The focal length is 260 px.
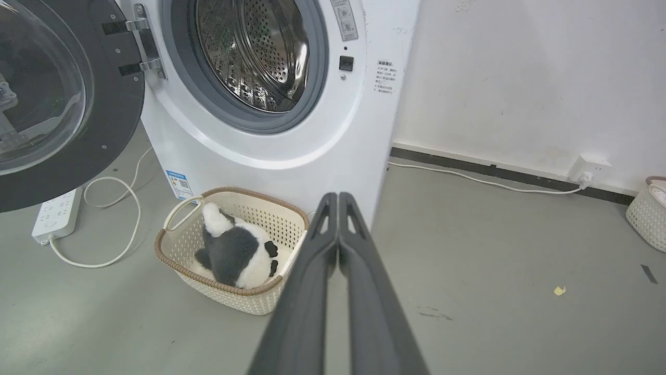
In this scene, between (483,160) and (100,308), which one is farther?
(483,160)

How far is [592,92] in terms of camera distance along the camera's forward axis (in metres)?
0.732

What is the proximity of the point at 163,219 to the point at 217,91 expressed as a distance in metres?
0.443

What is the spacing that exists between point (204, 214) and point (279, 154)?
0.752ft

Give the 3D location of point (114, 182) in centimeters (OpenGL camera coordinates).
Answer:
(-77.2, 0.5, -89.2)

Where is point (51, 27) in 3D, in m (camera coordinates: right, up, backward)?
(-0.430, 0.241, -0.364)

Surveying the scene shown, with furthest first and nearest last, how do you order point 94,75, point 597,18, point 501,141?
1. point 501,141
2. point 597,18
3. point 94,75

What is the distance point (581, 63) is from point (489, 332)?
78.5 centimetres

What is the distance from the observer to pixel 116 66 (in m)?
0.466

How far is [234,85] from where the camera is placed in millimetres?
612

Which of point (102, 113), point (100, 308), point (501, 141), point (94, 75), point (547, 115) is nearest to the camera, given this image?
point (94, 75)

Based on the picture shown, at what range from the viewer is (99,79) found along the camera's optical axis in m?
0.452

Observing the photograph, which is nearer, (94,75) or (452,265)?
(94,75)

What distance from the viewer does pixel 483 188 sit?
946 millimetres

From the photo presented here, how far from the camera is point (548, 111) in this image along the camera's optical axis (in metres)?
0.801

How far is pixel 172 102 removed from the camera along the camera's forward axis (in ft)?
1.898

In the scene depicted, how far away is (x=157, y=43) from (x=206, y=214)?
371 mm

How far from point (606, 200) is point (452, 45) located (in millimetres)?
823

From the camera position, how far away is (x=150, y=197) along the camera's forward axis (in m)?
0.837

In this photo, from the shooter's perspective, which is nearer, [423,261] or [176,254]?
[176,254]

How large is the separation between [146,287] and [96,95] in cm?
43.4

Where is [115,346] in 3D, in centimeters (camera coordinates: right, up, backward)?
(-43.9, -33.1, -49.6)

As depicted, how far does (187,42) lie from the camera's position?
52.3 cm
